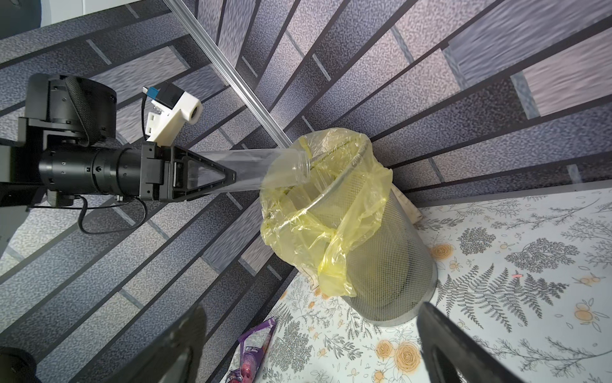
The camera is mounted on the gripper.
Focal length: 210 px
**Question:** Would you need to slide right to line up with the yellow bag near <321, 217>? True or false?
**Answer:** True

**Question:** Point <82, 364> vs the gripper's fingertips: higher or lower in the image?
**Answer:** Lower

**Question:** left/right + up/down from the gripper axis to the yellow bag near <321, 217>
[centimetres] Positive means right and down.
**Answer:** 1.5, 6.8

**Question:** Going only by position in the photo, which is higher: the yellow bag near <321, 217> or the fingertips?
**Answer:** The yellow bag near <321, 217>

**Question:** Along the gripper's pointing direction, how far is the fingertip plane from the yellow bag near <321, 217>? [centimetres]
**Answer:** 18.2

